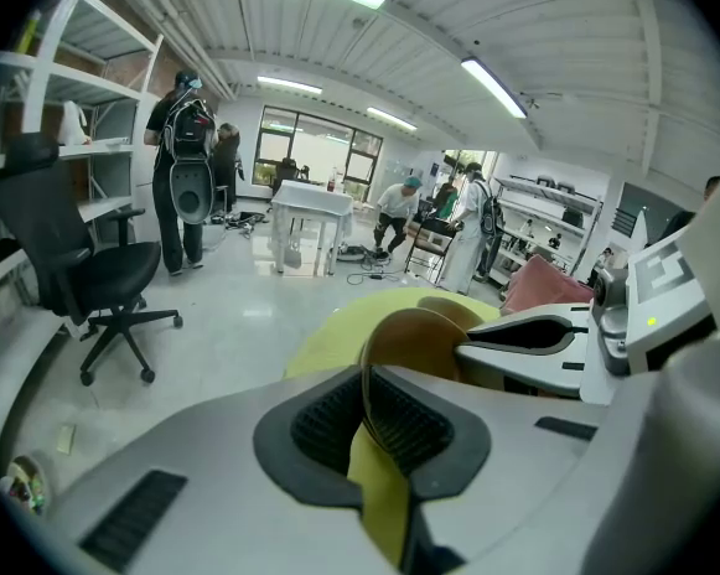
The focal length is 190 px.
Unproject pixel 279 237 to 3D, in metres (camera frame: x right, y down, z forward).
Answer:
(-0.677, -0.415, 1.476)

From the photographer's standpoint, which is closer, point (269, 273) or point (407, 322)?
point (407, 322)

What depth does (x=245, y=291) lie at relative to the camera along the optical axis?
1.385 metres

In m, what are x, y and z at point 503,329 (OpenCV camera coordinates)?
(0.117, 0.036, 0.131)

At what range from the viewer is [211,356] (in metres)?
0.862

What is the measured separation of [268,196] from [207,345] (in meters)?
4.591

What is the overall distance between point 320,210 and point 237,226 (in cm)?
170.6

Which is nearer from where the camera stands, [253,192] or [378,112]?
[378,112]

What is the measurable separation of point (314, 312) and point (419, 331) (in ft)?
4.396

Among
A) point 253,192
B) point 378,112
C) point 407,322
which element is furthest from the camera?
point 253,192

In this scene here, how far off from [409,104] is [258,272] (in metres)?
4.276

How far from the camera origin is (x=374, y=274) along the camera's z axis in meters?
2.159

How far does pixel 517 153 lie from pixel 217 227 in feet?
19.611

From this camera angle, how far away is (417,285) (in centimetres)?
219.3

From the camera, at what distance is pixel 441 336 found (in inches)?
5.77

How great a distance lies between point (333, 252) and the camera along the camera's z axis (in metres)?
1.801

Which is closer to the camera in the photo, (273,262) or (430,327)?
(430,327)

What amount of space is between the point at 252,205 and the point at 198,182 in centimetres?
323.9

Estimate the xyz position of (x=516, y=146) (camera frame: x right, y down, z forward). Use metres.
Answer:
(3.290, -2.914, 2.620)

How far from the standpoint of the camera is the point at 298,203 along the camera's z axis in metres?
1.385

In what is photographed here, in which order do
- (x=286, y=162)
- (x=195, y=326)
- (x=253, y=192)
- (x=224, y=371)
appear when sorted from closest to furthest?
(x=224, y=371), (x=195, y=326), (x=286, y=162), (x=253, y=192)

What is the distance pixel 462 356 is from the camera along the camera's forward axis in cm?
13.3

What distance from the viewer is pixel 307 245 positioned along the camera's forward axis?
2432 millimetres
